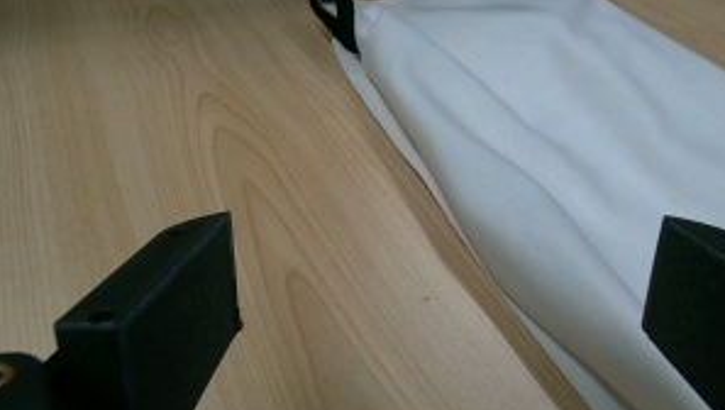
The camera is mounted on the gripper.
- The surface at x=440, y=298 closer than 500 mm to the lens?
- yep
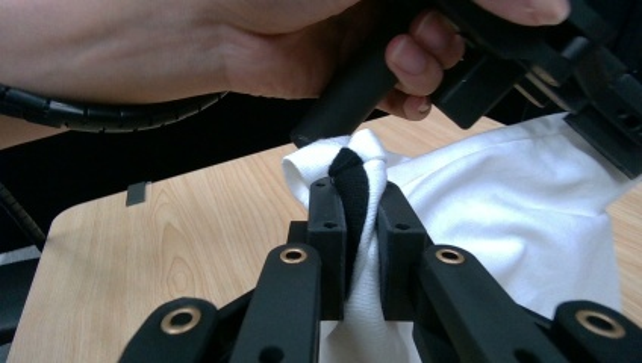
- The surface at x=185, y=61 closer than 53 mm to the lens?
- nope
